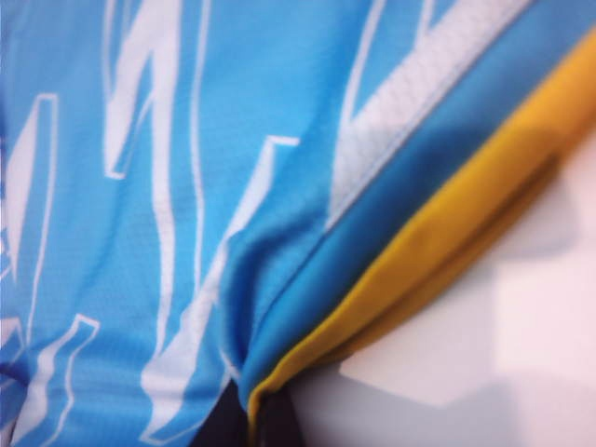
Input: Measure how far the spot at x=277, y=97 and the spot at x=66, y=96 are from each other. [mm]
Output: Just about 108 millimetres.
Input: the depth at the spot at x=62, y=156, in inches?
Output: 6.7 inches or so.
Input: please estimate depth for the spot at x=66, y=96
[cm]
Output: I'd say 17.3 centimetres.
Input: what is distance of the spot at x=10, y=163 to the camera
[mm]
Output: About 188 millimetres from the camera.
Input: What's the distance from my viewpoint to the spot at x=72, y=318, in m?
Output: It's about 0.150 metres away.
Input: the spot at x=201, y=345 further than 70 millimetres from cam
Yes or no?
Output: Yes.
